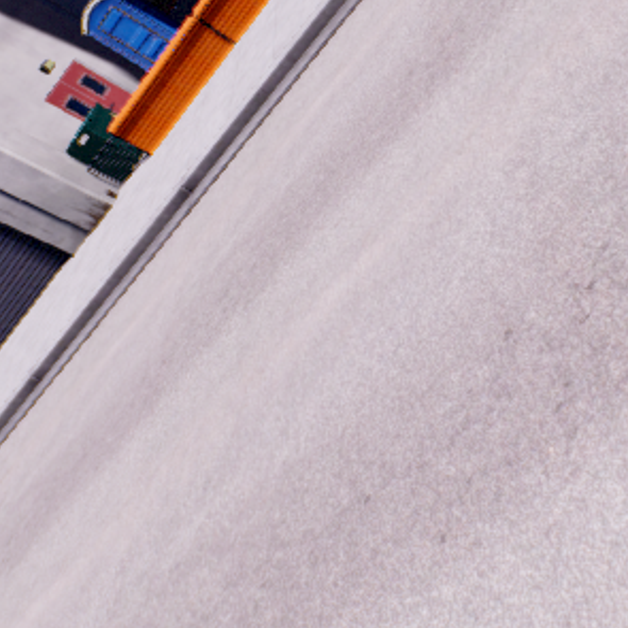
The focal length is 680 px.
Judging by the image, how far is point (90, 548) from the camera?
7.85m

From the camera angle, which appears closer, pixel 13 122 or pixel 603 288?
pixel 603 288

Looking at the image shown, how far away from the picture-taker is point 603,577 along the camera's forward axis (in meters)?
2.68

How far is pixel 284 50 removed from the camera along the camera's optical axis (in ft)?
33.5

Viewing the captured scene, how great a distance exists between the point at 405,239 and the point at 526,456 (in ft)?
7.40

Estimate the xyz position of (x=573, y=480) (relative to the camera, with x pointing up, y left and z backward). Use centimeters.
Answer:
(-71, -114, -296)

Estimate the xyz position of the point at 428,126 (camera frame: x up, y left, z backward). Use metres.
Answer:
(1.60, -0.98, -5.60)

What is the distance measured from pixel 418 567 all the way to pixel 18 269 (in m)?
17.0

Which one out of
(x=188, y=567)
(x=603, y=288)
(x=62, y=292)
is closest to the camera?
(x=603, y=288)

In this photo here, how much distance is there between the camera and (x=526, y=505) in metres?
3.14

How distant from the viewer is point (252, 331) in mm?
6877

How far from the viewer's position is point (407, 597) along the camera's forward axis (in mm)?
3598

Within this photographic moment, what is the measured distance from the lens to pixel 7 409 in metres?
14.7

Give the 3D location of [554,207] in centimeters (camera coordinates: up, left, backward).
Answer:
(61, -140, -376)

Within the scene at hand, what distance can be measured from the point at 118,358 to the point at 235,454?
16.9 ft

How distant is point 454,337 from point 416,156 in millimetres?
2065

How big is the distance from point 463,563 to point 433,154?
3128mm

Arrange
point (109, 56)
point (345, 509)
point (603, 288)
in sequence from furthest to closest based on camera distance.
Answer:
point (109, 56) > point (345, 509) > point (603, 288)

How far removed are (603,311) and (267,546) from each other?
9.32 feet

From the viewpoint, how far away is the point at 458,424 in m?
3.76

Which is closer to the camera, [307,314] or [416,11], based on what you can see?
[307,314]

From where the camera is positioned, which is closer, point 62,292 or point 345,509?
point 345,509

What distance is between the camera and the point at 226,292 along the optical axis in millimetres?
8038
